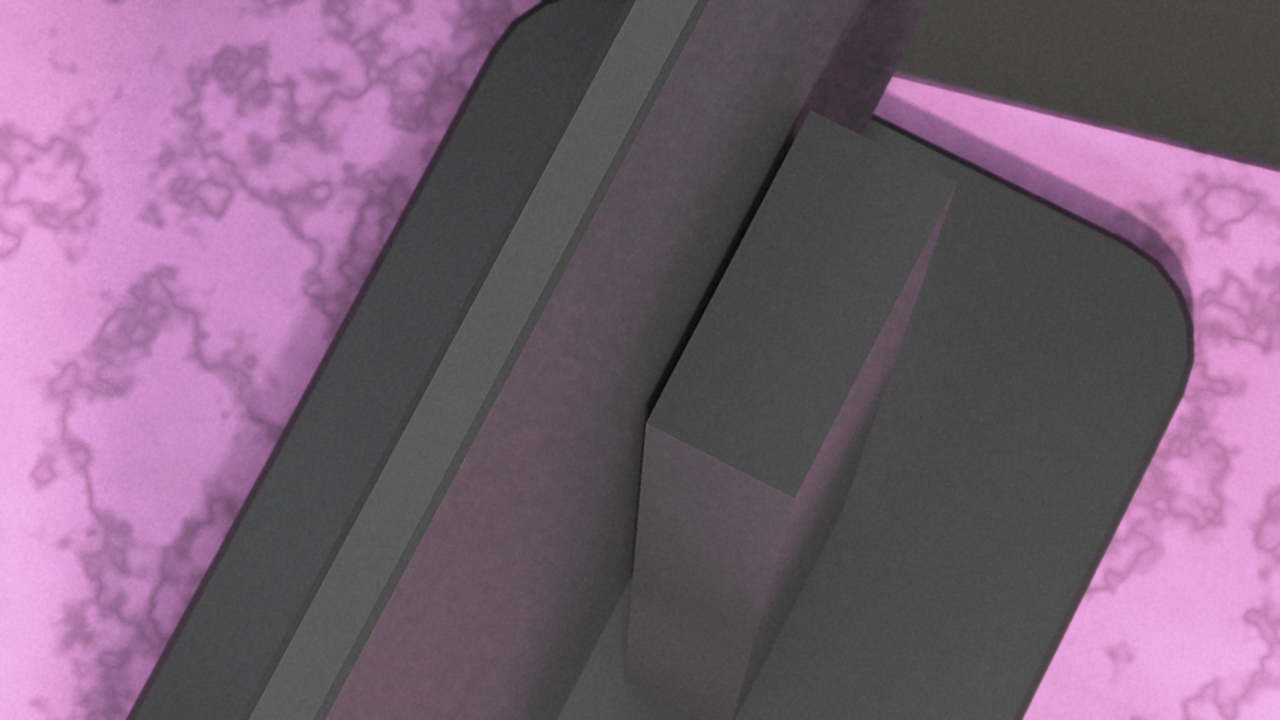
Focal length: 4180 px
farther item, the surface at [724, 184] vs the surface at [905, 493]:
the surface at [905, 493]
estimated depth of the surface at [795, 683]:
891 mm
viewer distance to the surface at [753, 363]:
630 mm
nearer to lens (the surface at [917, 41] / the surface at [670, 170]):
the surface at [670, 170]
